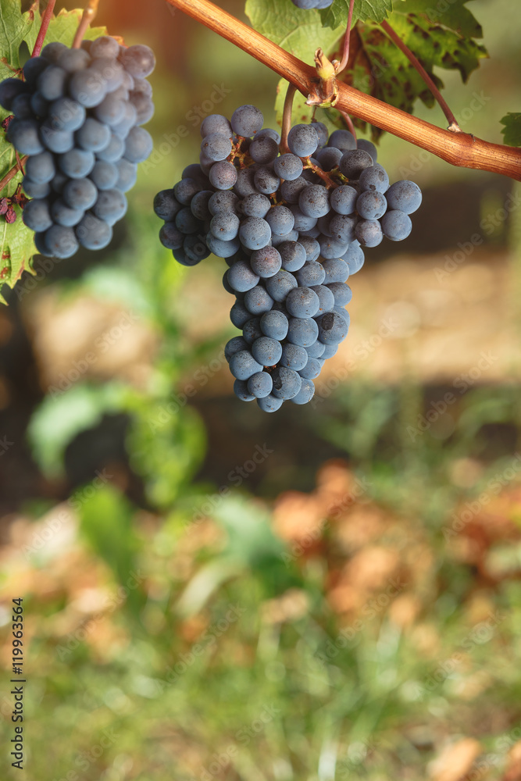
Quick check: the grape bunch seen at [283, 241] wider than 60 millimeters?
yes
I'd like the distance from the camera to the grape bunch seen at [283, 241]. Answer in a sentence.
The distance from the camera to the grape bunch seen at [283, 241] is 378 millimeters.
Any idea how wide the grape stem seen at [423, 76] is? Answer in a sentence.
Width-wise, the grape stem seen at [423, 76] comes in at 3 millimeters.
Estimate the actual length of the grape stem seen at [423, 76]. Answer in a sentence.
At its longest, the grape stem seen at [423, 76] measures roughly 68 millimeters.
